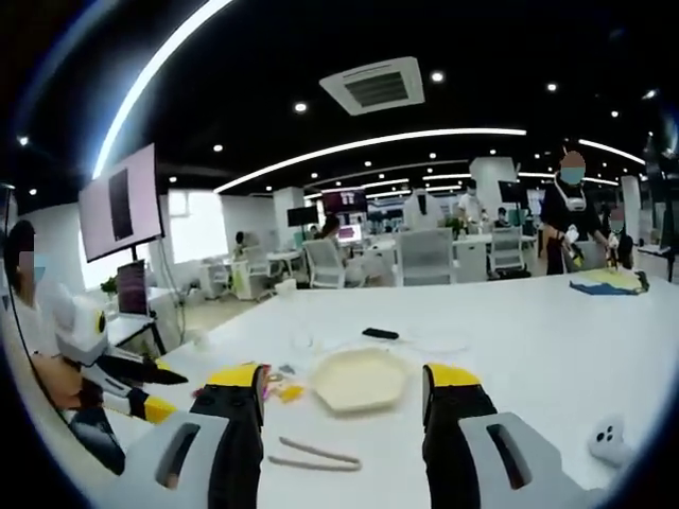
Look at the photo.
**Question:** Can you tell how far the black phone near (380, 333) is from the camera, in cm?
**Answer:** Roughly 63.5 centimeters

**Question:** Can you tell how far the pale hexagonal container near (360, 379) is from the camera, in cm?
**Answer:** Roughly 44.8 centimeters

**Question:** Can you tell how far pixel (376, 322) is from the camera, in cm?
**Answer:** Roughly 74.3 centimeters

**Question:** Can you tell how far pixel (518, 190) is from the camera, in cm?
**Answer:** Roughly 281.5 centimeters

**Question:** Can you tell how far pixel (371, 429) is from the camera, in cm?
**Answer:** Roughly 30.1 centimeters

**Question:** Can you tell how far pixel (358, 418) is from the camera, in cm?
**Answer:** Roughly 33.5 centimeters

